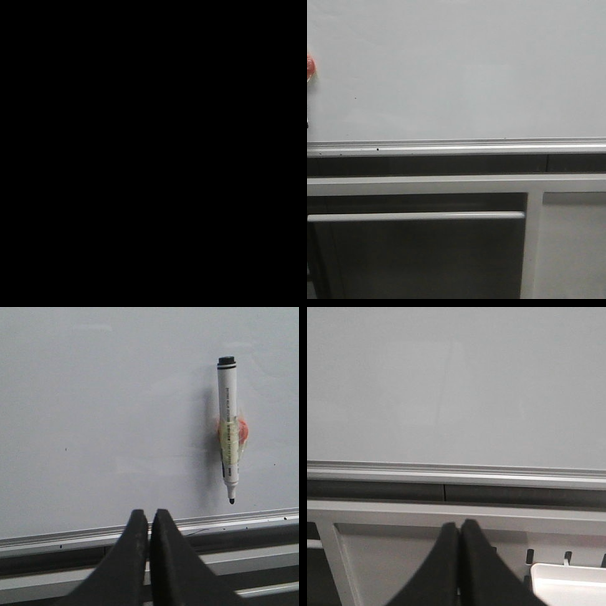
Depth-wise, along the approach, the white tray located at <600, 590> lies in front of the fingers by 18.0cm.
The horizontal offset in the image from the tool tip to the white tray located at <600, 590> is 15.2cm right.
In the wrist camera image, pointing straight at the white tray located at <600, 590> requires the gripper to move down.
